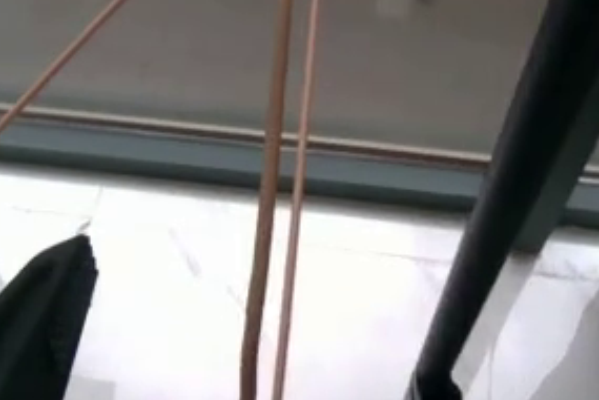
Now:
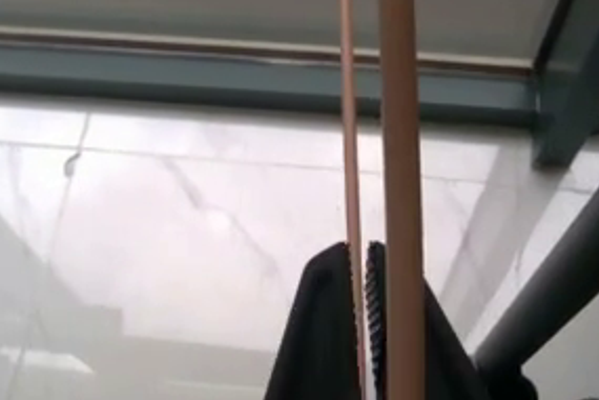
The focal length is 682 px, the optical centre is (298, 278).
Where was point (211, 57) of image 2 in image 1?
[215, 142]
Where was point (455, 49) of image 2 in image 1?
[438, 145]
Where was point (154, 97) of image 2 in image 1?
[162, 175]
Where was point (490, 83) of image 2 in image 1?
[466, 174]
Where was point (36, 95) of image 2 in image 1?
[54, 169]
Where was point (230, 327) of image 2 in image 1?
[219, 387]
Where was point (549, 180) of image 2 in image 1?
[523, 265]
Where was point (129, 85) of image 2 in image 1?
[140, 163]
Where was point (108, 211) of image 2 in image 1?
[112, 275]
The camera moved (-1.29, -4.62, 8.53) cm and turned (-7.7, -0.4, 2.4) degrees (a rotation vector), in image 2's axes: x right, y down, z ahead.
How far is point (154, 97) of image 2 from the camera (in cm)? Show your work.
Match in image 1: (162, 175)
Lens distortion: small
Corrected for the turn = (162, 175) rotated by (7.7, 0.4, -2.4) degrees = (157, 85)
Shift in y = 85 - 97 = -12 px
Pixels from centre = 85 - 278 = -193 px
Depth = (focal length * move down - pixels from centre * move ahead) / shift = (682 * (-4.62) - (-193) * 8.53) / (-12) = (-3150.84 - (-1646.29)) / (-12) = -1504.55 / (-12) = 125.4 cm
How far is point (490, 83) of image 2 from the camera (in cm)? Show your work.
Match in image 1: (466, 174)
Lens distortion: small
Corrected for the turn = (466, 174) rotated by (7.7, 0.4, -2.4) degrees = (470, 70)
Shift in x = 470 - 490 = -20 px
Pixels from centre = 470 - 298 = 172 px
Depth = (focal length * move right - pixels from centre * move ahead) / shift = (682 * (-1.29) - 172 * 8.53) / (-20) = (-879.78 - 1467.16) / (-20) = -2346.94 / (-20) = 117.3 cm
